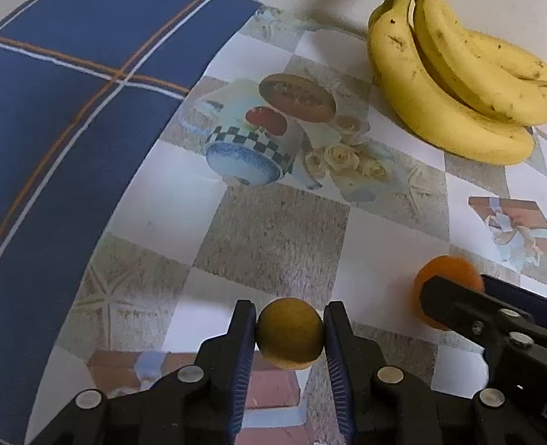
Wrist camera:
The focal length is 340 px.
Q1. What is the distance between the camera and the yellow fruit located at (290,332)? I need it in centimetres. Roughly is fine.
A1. 10

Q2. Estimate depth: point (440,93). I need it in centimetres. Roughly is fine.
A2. 20

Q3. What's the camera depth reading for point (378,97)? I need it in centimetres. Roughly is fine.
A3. 24

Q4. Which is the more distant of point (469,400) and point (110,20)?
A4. point (110,20)

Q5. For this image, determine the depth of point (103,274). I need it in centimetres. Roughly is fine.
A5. 14

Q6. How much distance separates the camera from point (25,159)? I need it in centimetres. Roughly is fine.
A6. 16

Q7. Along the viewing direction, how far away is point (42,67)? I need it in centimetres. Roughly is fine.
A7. 20

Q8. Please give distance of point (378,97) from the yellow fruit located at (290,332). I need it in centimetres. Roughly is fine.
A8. 20

